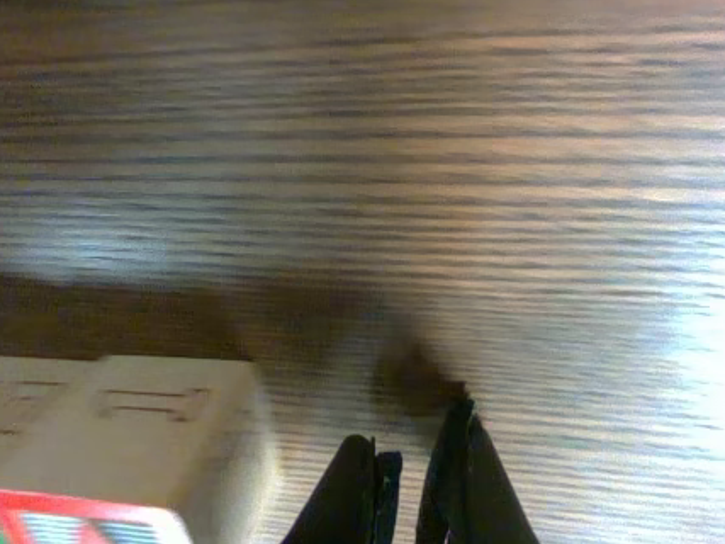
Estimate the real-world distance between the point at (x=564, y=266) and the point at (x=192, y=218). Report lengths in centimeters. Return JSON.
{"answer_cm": 5.6}
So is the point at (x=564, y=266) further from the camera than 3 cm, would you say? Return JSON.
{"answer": true}
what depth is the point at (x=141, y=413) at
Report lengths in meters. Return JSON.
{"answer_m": 0.087}
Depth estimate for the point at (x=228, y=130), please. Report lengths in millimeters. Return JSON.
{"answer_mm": 78}
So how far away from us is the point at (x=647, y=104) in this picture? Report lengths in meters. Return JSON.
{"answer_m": 0.065}
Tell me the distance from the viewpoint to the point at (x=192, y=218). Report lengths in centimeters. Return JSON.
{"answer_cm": 8.6}
